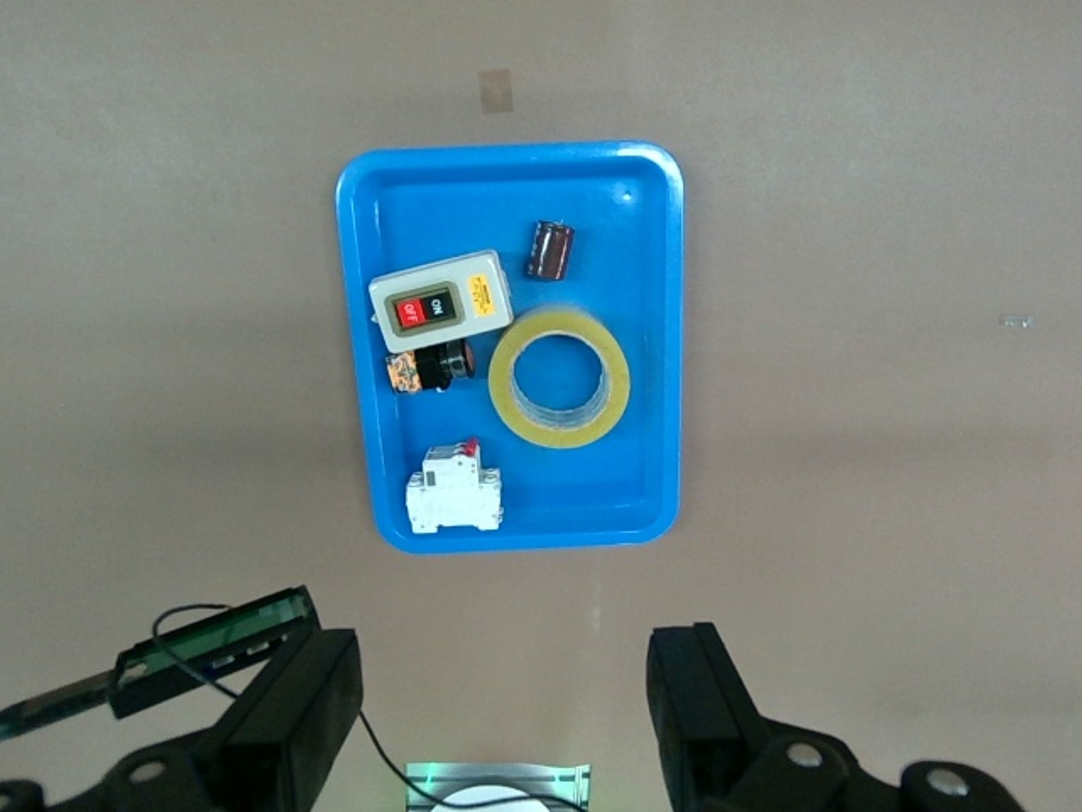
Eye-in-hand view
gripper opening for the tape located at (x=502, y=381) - 11 cm
